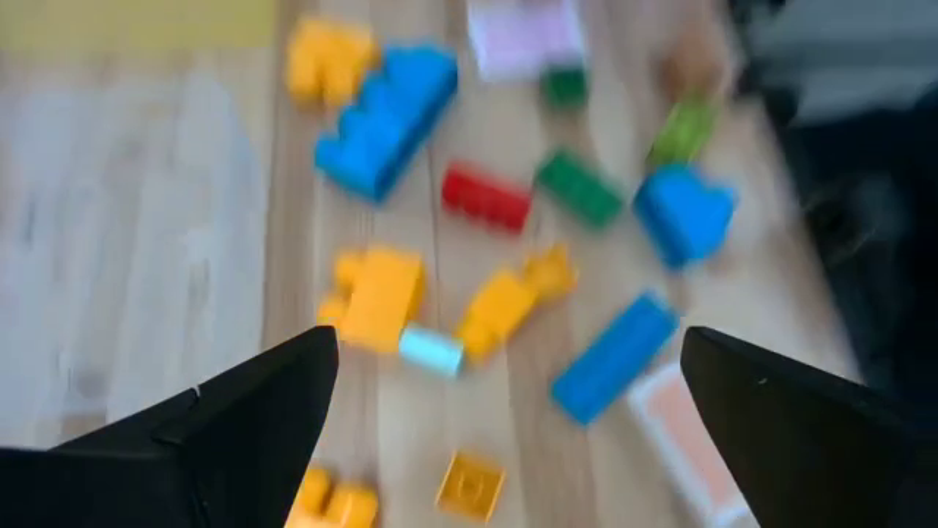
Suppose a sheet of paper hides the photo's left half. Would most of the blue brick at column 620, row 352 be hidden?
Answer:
no
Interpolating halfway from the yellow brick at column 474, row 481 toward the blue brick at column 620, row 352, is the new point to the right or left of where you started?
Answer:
right
